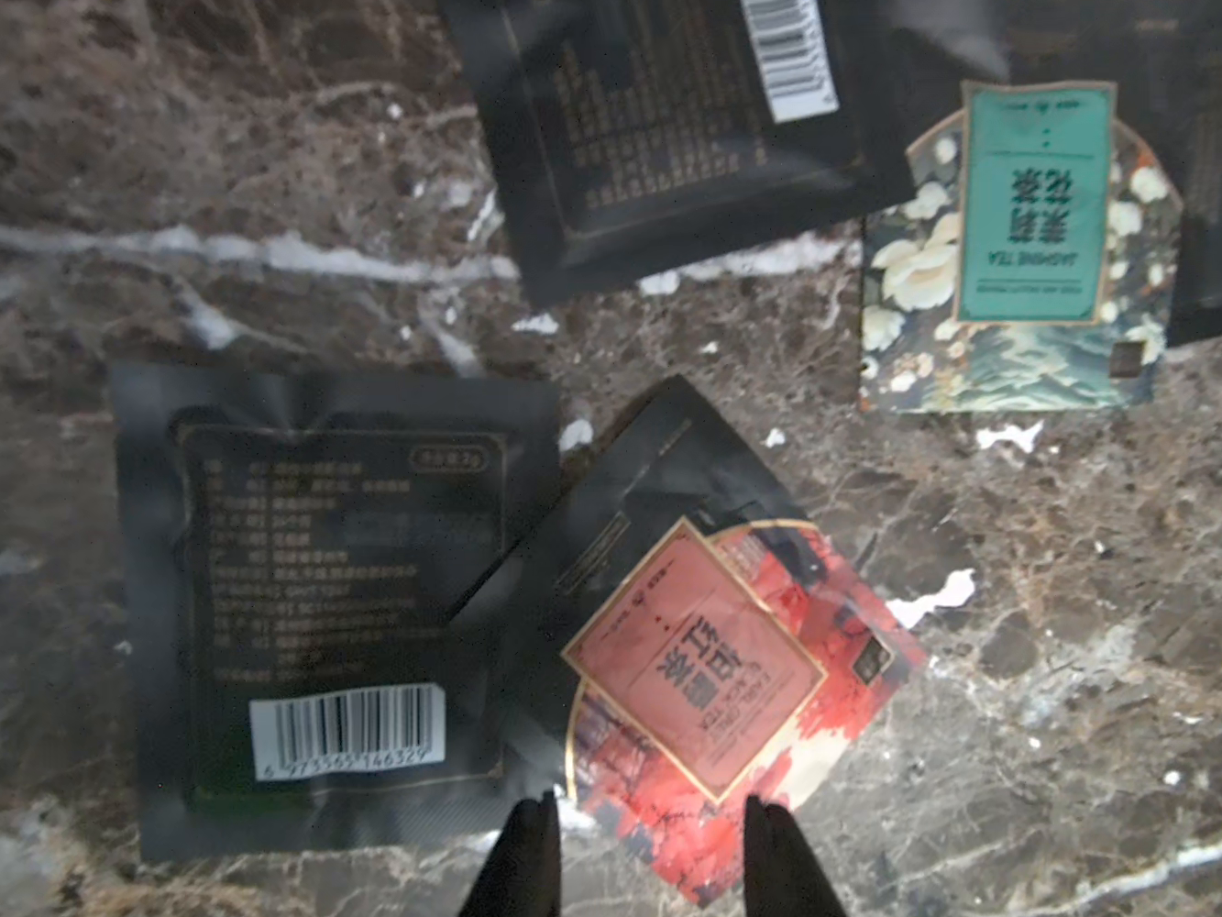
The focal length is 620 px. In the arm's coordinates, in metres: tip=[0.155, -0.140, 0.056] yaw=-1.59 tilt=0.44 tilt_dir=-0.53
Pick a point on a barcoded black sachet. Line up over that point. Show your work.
Barcoded black sachet: at (680, 87)
Where the gripper would land: (629, 715)
Gap right in the picture ≈ 0.012 m
Gap up in the picture ≈ 0.121 m
Picture right, in the arm's axes = (cos(yaw), sin(yaw)) = (cos(-1.59), sin(-1.59)) = (-0.019, -1.000)
Picture up, in the arm's axes = (-sin(yaw), cos(yaw)) = (1.000, -0.019)
Move = gap right · picture right + gap up · picture up = 0.012 · (-0.019, -1.000) + 0.121 · (1.000, -0.019) = (0.121, -0.014) m
Target = tip + move = (0.155, -0.140) + (0.121, -0.014) = (0.276, -0.154) m
Length of the move = √(0.121² + (-0.014)²) = 0.122 m
Lined up before the move (within 0.02 m)? 0.122 ≥ 0.02, so no
